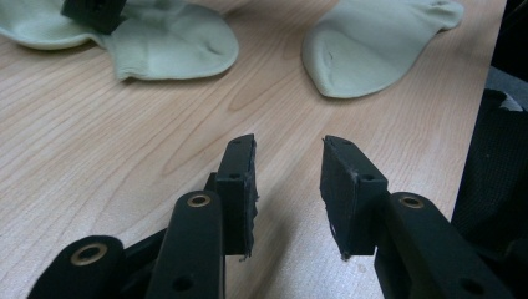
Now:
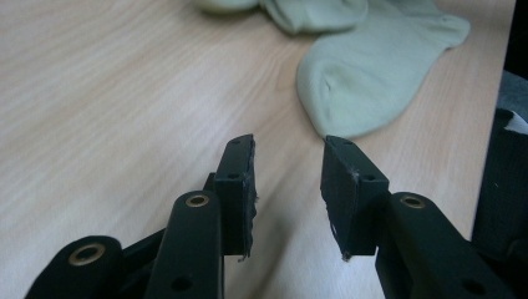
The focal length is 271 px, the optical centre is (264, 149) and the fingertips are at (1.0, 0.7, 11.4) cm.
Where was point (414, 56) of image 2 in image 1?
[410, 34]
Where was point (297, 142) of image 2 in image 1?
[301, 103]
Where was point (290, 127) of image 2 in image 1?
[296, 89]
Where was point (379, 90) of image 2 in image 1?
[377, 60]
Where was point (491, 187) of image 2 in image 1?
[482, 157]
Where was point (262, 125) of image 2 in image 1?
[270, 85]
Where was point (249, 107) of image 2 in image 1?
[259, 72]
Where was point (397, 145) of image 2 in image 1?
[394, 108]
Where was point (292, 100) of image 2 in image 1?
[297, 67]
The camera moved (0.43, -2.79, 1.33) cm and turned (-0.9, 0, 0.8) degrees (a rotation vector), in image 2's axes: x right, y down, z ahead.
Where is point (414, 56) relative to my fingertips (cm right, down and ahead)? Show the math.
Same point in image 1: (410, 34)
Lens distortion: small
Corrected for the turn = (410, 34) rotated by (0.9, 0, -0.8) degrees = (409, 27)
Shift in y = 27 - 56 = -29 px
Pixels from centre = 27 - 149 = -122 px
Depth = (focal length × move down - pixels from centre × move ahead) / shift = (271 × (-2.79) - (-122) × 1.33) / (-29) = (-756.09 - (-162.26)) / (-29) = -593.83 / (-29) = 20.5 cm
Right of the camera = (x - centre x) × depth / focal length = (414 - 264) × 20.5 / 271 = 11.3 cm
Down from the camera = (y - centre y) × depth / focal length = (56 - 149) × 20.5 / 271 = -7.0 cm
Offset = (right, down, depth) - fingertips = (11.3, -7.0, 20.5) - (1.0, 0.7, 11.4) = (10.3, -7.7, 9.1) cm
Would the fingertips close on that exact spot? no
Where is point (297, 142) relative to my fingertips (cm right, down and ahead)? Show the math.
Same point in image 1: (301, 103)
Lens distortion: small
Corrected for the turn = (301, 103) rotated by (0.9, 0, -0.8) degrees = (300, 98)
Shift in y = 98 - 142 = -44 px
Pixels from centre = 98 - 149 = -51 px
Depth = (focal length × move down - pixels from centre × move ahead) / shift = (271 × (-2.79) - (-51) × 1.33) / (-44) = (-756.09 - (-67.83)) / (-44) = -688.26 / (-44) = 15.6 cm
Right of the camera = (x - centre x) × depth / focal length = (297 - 264) × 15.6 / 271 = 1.9 cm
Down from the camera = (y - centre y) × depth / focal length = (142 - 149) × 15.6 / 271 = -0.4 cm
Offset = (right, down, depth) - fingertips = (1.9, -0.4, 15.6) - (1.0, 0.7, 11.4) = (0.9, -1.1, 4.2) cm
Would the fingertips close on that exact spot? no
